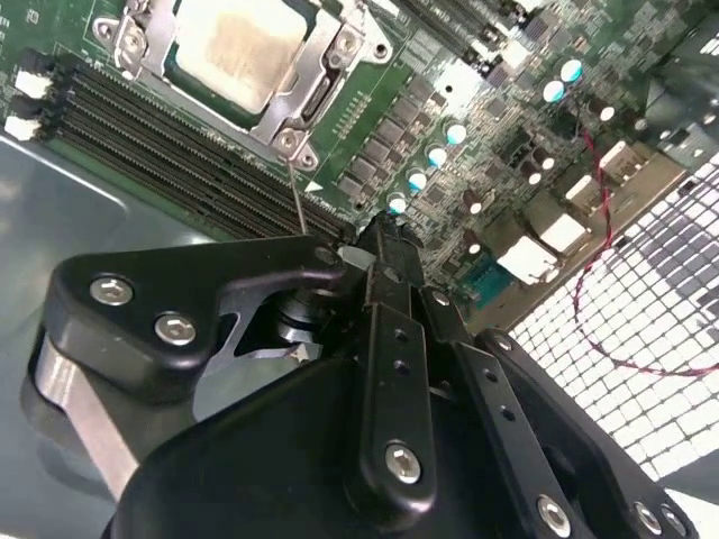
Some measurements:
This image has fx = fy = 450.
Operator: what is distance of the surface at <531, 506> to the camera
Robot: Maybe 0.063 m.
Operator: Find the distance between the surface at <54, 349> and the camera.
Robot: About 0.068 m from the camera.
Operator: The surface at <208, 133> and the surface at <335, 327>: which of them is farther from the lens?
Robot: The surface at <208, 133>.
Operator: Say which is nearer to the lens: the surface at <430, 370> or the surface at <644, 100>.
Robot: Going with the surface at <430, 370>.
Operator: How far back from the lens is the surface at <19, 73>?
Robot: The camera is 0.168 m from the surface at <19, 73>.
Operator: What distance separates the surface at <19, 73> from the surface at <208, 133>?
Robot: My estimate is 0.071 m.
